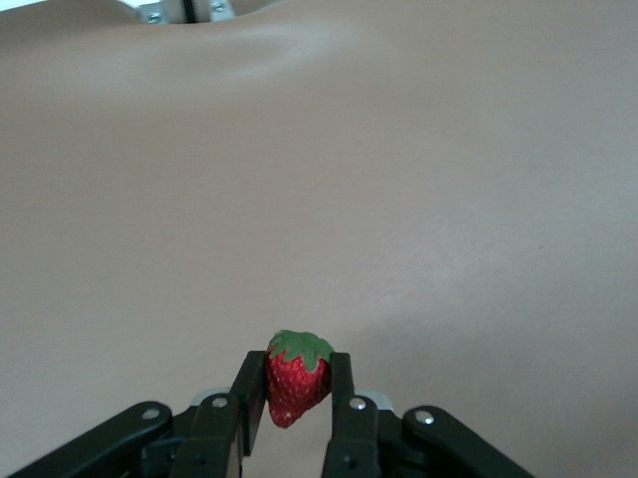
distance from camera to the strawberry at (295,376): 14.5 centimetres
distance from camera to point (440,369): 26.7 centimetres
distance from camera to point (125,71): 32.1 centimetres
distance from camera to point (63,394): 23.1 centimetres
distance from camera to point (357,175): 31.5 centimetres
